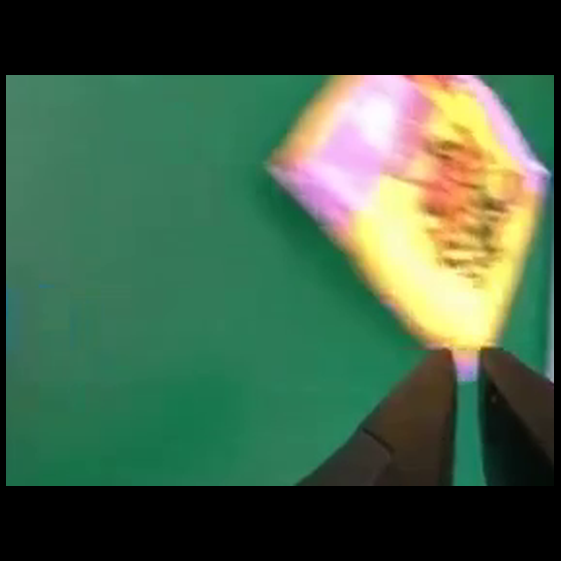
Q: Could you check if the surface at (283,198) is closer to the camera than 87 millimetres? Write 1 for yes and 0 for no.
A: 0
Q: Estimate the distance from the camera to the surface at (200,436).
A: I'd say 125 millimetres.
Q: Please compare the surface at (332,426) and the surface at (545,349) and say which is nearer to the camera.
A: The surface at (332,426) is closer to the camera.
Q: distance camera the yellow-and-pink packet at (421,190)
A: The depth is 148 millimetres.
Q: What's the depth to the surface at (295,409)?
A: I'd estimate 136 millimetres.
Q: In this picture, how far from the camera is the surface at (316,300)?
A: It's about 142 millimetres away.
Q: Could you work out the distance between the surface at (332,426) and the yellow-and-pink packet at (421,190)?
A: I'd say 59 millimetres.
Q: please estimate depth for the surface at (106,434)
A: 116 millimetres from the camera.
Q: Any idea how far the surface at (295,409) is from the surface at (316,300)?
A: 24 millimetres
